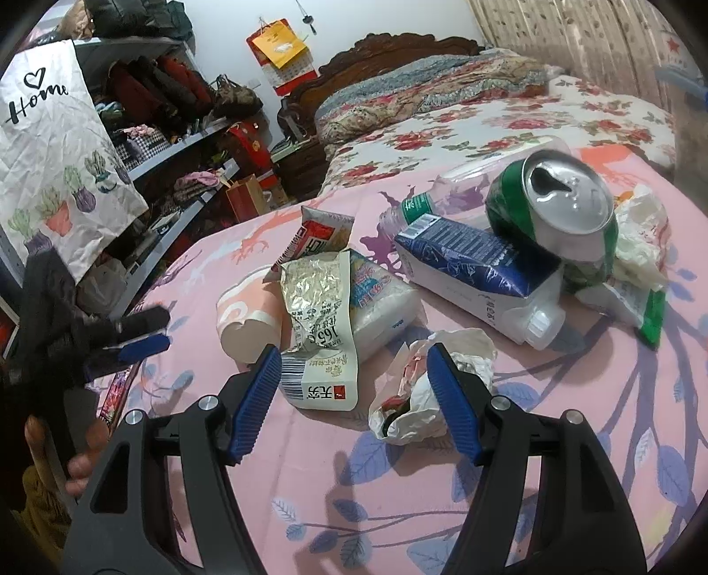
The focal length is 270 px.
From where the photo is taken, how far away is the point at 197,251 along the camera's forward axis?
0.632 m

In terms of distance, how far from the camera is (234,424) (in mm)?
68

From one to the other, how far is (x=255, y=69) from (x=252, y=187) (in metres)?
1.208

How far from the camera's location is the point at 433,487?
116 millimetres

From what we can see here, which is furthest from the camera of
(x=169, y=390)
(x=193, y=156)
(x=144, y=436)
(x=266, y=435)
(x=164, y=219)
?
(x=193, y=156)

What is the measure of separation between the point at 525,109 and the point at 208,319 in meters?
1.240

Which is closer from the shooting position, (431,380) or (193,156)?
(431,380)

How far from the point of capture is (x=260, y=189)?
173.4 centimetres

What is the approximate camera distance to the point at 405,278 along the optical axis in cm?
24.9

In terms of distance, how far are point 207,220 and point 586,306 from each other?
1.854m

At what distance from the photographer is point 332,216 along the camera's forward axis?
0.721 feet

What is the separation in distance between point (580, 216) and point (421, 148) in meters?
0.781

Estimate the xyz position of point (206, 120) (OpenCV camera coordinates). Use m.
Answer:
(-1.077, -1.201, 1.522)

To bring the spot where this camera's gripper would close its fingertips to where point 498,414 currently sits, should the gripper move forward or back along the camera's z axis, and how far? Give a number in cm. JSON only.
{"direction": "back", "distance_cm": 6.0}

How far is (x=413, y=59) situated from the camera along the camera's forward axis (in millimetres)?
1587

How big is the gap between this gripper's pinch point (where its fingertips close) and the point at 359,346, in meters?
0.045

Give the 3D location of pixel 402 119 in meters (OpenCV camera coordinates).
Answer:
(0.243, -0.815, 1.160)

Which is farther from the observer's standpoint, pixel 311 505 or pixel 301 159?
pixel 301 159

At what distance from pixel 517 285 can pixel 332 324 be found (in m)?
0.117

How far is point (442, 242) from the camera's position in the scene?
18.0 cm

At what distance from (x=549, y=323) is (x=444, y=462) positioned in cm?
9.7

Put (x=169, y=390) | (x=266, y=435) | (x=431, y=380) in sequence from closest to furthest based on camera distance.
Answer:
(x=431, y=380) < (x=266, y=435) < (x=169, y=390)

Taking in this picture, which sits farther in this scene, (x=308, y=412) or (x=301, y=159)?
(x=301, y=159)

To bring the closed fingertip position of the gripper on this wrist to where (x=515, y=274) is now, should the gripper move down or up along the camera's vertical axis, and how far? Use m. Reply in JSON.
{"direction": "up", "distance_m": 0.042}

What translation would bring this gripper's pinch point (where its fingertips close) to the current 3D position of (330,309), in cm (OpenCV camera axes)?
(-1.7, -1.9, 5.4)

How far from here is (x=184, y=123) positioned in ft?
4.332

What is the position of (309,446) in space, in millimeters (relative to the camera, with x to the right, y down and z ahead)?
(-30, 111, 161)
